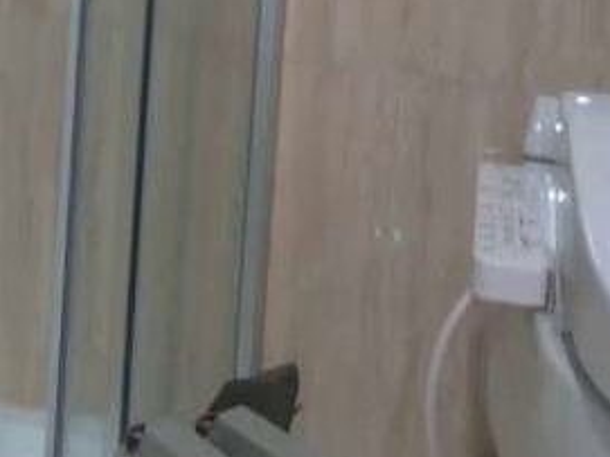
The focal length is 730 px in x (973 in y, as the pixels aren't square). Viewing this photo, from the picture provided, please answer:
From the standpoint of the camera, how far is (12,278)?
4.105 ft

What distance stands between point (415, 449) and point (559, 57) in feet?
1.669

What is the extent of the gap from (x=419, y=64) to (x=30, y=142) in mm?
618

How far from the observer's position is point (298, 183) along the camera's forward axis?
3.815 ft

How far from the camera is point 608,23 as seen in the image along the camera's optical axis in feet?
3.428

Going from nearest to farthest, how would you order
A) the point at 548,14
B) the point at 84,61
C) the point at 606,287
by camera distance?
the point at 606,287 < the point at 84,61 < the point at 548,14

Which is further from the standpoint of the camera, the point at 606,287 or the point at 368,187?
the point at 368,187

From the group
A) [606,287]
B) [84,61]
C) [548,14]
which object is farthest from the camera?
[548,14]

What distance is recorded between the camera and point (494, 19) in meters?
1.079

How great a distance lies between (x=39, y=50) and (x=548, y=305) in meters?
0.896

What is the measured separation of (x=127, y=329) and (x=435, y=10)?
22.81 inches

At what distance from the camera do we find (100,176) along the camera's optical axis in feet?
2.542

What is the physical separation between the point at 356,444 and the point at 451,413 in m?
0.155

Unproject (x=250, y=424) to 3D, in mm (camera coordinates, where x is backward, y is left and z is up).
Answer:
(-163, 11, -31)

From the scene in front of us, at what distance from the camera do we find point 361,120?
113.4 centimetres

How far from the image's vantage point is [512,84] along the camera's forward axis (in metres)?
1.083

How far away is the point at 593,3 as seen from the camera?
1.047m

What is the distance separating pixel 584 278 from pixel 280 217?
26.26 inches

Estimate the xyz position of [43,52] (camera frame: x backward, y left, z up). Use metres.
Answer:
(-1.211, 0.400, 0.209)

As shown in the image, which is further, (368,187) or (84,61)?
(368,187)

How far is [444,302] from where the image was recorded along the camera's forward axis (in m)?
1.132

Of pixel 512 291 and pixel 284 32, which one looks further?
pixel 284 32

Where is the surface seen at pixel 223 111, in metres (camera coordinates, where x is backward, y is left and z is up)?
(-1.157, 0.120, 0.137)
